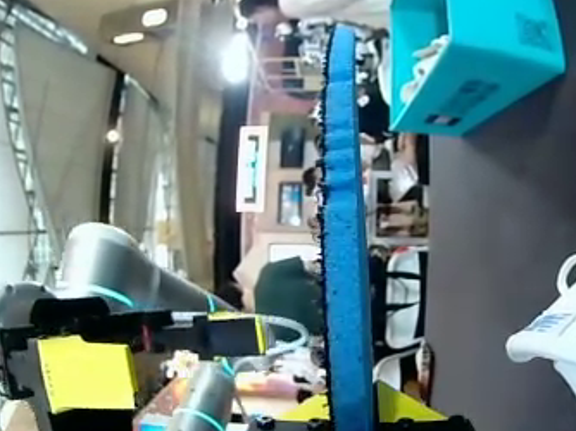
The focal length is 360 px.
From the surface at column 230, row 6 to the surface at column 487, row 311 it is 586 centimetres.
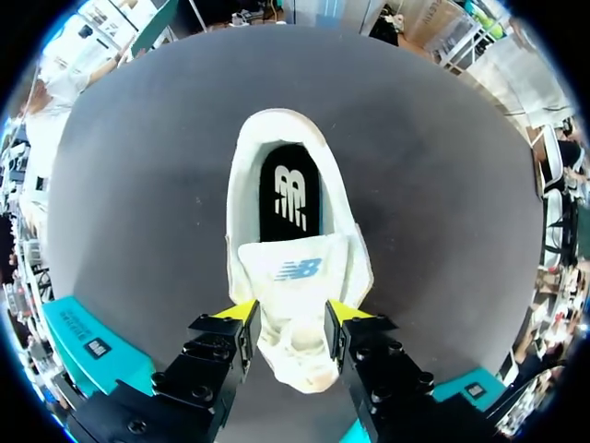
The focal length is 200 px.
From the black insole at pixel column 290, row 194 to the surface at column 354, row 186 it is 9 centimetres.
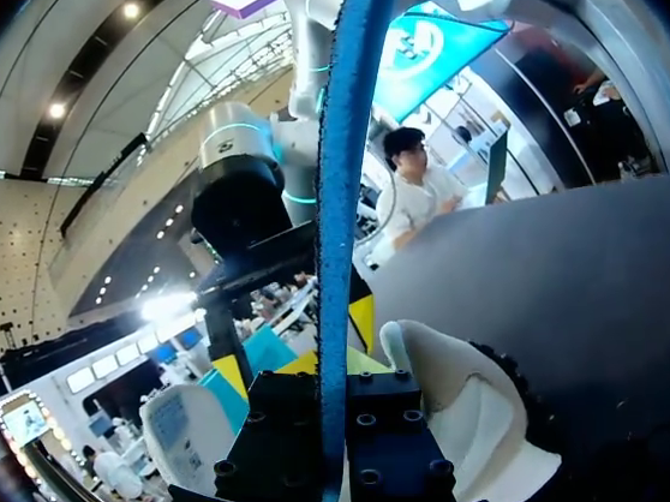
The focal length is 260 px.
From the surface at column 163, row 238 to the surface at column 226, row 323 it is 677 centimetres.
